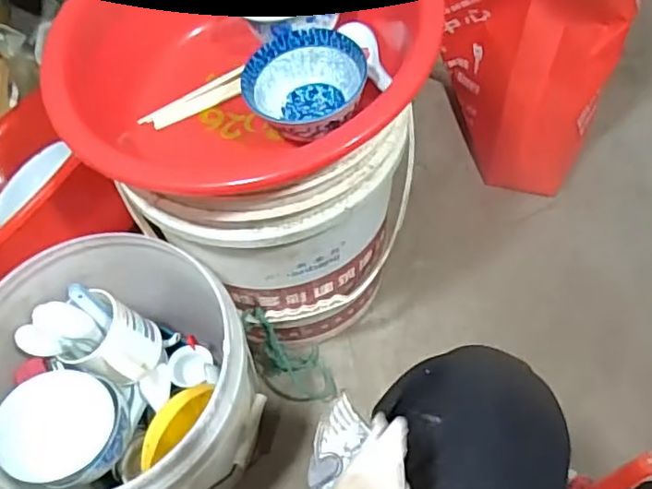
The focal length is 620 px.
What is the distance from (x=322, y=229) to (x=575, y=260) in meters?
0.48

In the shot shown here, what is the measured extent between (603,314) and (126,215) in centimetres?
63.7

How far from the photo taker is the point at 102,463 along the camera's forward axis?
595mm

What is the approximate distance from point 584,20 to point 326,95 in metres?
0.39

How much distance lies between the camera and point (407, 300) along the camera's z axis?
2.788ft

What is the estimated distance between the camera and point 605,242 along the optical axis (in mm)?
895

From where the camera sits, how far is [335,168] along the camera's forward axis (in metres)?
0.52

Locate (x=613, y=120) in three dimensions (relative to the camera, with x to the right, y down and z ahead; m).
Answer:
(0.466, -0.201, 0.999)

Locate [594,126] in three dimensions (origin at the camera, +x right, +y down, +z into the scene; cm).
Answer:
(42.9, -18.8, 98.5)

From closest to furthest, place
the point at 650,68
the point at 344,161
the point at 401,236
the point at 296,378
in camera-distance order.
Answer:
the point at 344,161
the point at 296,378
the point at 401,236
the point at 650,68

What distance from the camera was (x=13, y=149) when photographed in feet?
2.73

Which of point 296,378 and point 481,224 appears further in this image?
point 481,224

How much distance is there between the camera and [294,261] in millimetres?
614

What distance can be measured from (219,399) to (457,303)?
424 millimetres

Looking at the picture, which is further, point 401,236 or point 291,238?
point 401,236

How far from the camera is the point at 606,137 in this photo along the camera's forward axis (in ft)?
3.23

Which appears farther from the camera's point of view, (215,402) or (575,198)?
(575,198)

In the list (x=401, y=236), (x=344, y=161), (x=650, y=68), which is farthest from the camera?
(x=650, y=68)

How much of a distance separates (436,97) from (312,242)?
0.53 m

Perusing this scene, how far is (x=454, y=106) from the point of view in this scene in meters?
1.02

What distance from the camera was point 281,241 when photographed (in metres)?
0.56

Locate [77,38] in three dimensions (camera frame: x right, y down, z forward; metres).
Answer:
(-0.243, -0.202, 0.602)

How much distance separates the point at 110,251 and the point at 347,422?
436 millimetres
